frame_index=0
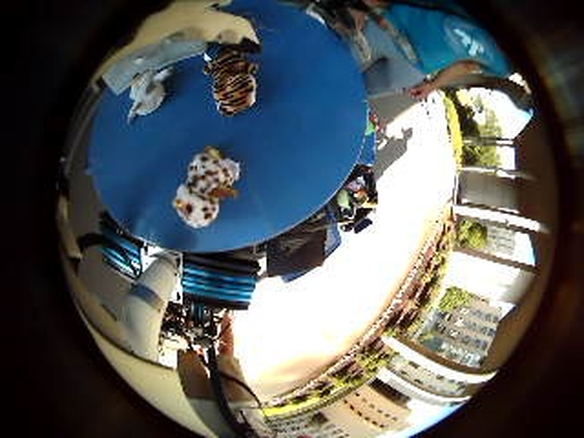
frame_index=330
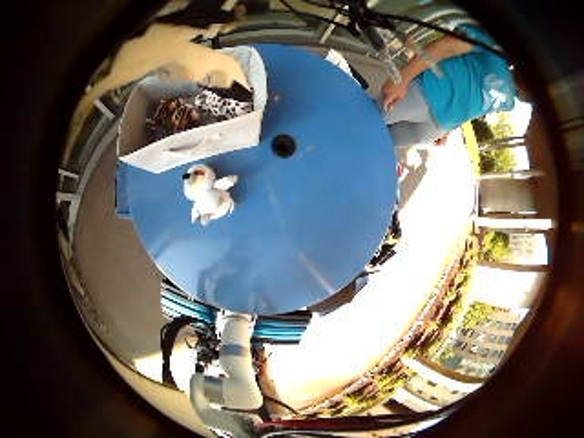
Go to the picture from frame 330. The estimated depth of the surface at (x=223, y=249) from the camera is 32.9cm.
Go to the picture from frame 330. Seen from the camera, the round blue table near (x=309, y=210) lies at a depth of 41.5cm.
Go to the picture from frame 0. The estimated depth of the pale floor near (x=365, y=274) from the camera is 231.6cm.
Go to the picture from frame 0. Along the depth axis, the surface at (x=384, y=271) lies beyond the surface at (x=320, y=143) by 227.2cm.
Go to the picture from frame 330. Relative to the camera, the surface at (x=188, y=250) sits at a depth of 29.3cm.
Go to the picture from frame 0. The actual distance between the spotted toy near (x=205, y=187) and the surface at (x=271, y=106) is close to 25.8cm.
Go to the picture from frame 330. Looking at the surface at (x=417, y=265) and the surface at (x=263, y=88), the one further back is the surface at (x=417, y=265).
